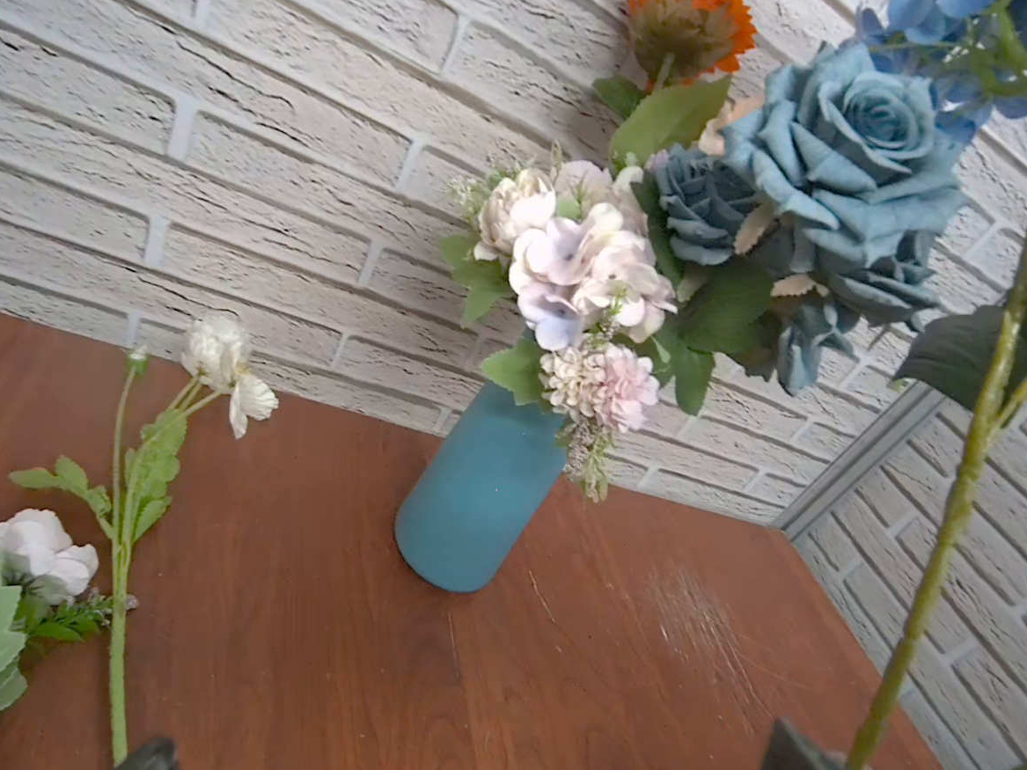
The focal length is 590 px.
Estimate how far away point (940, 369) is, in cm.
29.0
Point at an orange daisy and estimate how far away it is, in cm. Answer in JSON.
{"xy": [691, 19], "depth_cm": 40.4}
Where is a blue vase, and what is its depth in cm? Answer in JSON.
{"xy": [491, 474], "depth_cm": 43.7}
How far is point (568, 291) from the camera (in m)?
0.31
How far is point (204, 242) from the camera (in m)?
0.52
